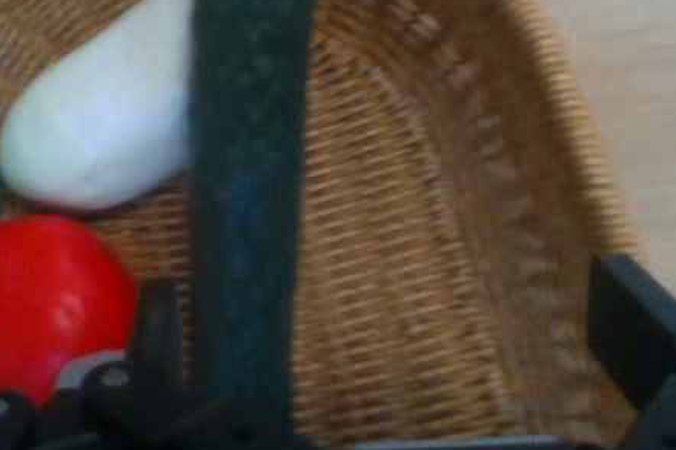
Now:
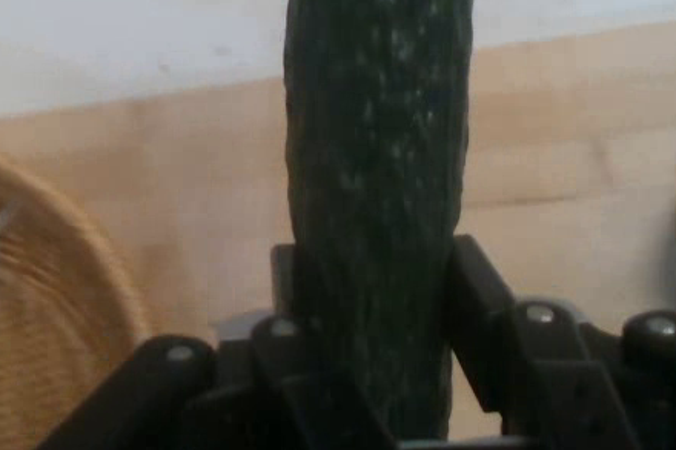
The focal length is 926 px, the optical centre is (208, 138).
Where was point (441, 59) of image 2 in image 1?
moved
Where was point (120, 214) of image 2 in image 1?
out of view
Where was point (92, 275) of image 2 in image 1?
[444, 0]
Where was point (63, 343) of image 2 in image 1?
[382, 98]
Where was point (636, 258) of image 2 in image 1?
out of view
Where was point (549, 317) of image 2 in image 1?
on the gripper
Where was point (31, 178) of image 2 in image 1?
out of view
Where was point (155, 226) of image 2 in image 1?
out of view
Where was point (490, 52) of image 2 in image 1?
out of view
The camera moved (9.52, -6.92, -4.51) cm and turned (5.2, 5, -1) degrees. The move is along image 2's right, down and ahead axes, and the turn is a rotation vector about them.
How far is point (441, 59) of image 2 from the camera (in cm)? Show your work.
Same point in image 1: it moved, so can't triangulate
Depth ~ 15.3 cm
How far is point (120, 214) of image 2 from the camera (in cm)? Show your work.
Same point in image 1: out of view, so can't triangulate
Depth ~ 41.1 cm
